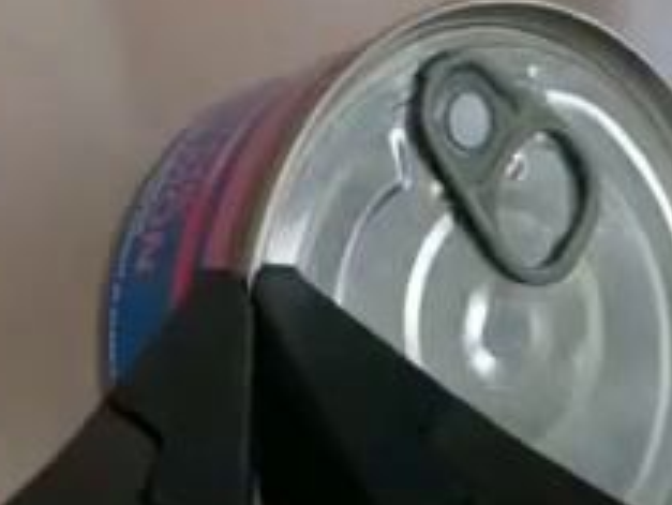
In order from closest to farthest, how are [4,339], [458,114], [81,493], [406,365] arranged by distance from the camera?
1. [81,493]
2. [406,365]
3. [458,114]
4. [4,339]

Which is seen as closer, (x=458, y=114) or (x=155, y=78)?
(x=458, y=114)

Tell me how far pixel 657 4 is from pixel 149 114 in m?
0.151

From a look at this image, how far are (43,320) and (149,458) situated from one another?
4.94 inches

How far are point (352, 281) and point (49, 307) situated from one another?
80 mm

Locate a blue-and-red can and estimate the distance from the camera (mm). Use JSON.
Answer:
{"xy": [451, 287], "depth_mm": 134}

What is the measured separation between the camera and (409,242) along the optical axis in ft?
0.429

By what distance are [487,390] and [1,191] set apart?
94mm

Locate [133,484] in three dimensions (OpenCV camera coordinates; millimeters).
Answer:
(-12, 14, 64)

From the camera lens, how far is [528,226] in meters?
0.139

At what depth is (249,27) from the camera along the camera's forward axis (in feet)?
0.692

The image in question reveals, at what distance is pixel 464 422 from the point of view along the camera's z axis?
7.6 cm

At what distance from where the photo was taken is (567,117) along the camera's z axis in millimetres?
142

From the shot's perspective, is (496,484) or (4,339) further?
(4,339)

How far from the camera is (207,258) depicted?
12.3 cm

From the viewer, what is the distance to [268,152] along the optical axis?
0.401 feet

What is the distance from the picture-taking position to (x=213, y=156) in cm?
13.7

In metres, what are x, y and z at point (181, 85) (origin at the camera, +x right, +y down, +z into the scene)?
(-0.030, -0.033, 0.202)
